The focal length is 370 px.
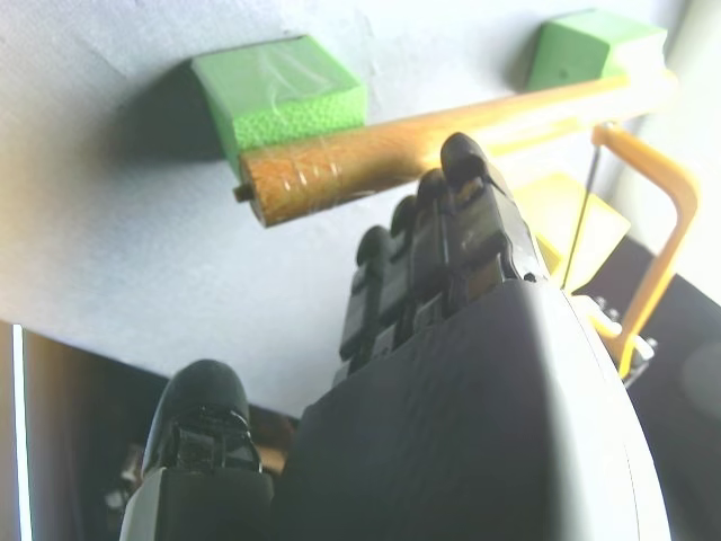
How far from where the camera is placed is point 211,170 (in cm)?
21.2

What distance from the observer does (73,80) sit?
0.512 feet

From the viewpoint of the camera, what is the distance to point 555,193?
1.242 feet

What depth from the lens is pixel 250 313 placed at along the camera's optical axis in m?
0.303

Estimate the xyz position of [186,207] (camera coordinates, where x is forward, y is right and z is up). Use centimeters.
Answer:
(21.8, -11.7, 4.7)

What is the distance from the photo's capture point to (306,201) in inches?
5.64

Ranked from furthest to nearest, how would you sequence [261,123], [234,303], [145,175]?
[234,303], [145,175], [261,123]

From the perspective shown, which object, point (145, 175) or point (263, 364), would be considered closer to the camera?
point (145, 175)

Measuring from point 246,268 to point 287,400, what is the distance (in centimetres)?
20.7

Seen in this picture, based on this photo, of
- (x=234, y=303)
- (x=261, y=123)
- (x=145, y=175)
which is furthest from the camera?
(x=234, y=303)

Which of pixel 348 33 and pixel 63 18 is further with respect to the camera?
pixel 348 33

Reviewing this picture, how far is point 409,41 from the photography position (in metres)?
0.223

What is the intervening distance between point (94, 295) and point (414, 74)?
24.2 cm

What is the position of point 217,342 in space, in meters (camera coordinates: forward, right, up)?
(0.304, -0.137, -0.044)

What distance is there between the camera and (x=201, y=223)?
0.229 m

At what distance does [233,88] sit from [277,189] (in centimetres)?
4.9

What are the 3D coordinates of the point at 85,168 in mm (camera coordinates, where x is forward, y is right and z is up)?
(179, -147, 59)

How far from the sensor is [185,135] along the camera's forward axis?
193mm

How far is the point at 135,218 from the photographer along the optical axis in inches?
8.15

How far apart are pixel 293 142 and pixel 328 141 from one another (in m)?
0.013

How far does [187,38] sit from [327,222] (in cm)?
13.9

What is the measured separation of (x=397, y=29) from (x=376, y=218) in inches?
5.12
